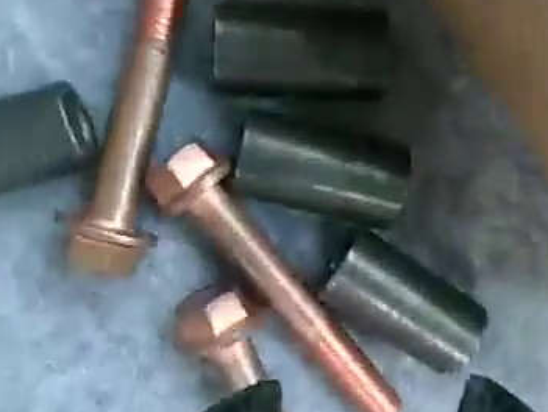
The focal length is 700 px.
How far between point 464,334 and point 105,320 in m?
0.080

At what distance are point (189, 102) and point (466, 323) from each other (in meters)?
0.076

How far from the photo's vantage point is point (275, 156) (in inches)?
5.65

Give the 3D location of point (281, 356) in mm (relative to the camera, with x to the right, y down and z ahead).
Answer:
(2, 35, 161)

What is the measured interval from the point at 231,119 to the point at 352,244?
0.038m

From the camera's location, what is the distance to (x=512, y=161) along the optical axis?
15.3 cm

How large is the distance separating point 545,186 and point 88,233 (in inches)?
3.87

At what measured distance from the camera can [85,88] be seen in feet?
0.521

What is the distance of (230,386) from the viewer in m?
0.158

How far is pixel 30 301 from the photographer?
16.3 cm

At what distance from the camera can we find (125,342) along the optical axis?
0.533 feet

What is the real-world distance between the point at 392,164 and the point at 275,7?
3.9cm

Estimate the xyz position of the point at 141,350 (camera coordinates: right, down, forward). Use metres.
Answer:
(-0.030, 0.033, 0.162)

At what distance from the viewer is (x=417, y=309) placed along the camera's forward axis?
145mm

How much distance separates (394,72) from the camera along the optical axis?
0.152m

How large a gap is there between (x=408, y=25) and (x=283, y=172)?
4.2cm

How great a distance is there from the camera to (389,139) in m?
0.149

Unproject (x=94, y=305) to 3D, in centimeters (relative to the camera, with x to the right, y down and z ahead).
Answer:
(-4.0, 2.2, 16.2)
